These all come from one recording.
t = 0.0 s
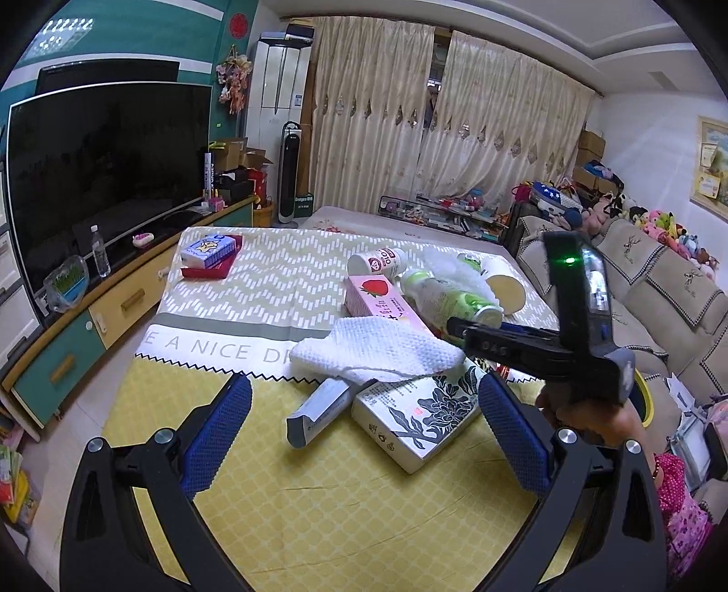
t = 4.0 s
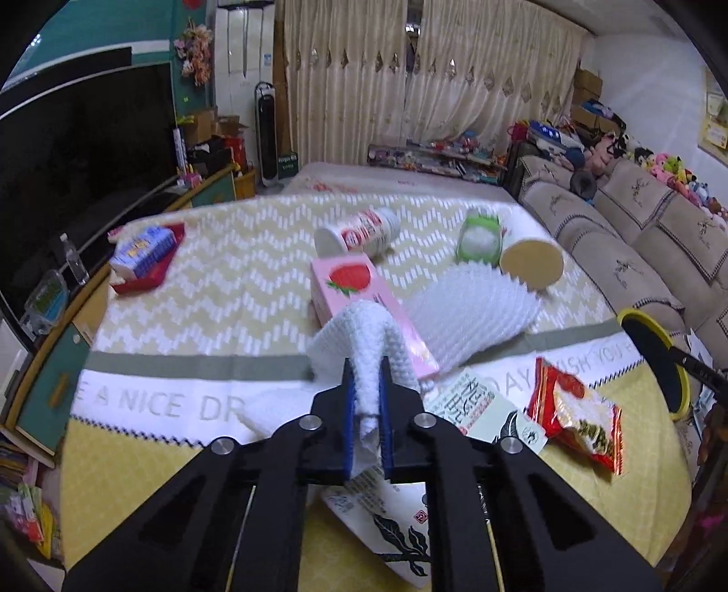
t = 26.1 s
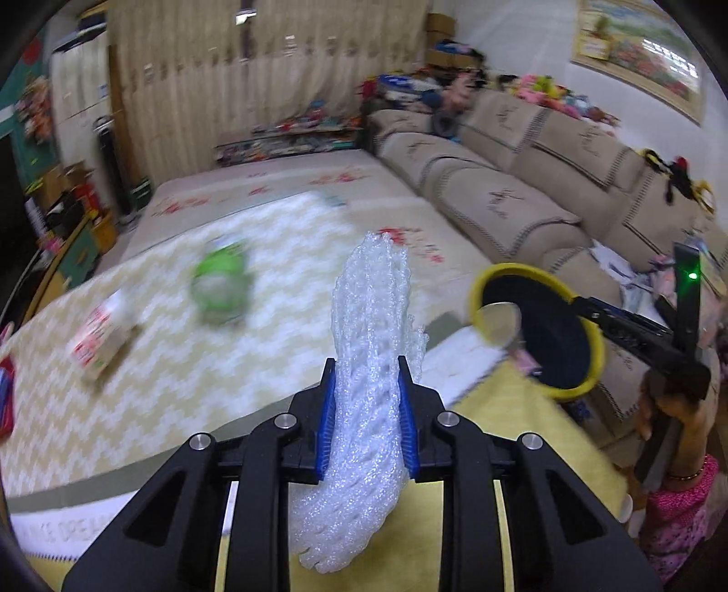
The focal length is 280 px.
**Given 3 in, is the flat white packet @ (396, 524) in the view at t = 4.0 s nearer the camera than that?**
nope

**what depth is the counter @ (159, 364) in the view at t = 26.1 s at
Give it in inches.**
7.4 in

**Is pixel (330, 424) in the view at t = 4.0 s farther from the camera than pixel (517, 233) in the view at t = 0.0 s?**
nope

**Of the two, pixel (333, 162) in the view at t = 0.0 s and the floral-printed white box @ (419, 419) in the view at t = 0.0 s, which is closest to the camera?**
the floral-printed white box @ (419, 419) in the view at t = 0.0 s

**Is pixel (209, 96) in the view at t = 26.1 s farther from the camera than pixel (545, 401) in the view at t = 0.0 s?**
yep

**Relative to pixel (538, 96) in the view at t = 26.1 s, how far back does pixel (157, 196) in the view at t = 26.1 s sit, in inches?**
15.1 in

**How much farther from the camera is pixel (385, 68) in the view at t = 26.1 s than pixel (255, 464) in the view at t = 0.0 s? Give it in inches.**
72.2 in

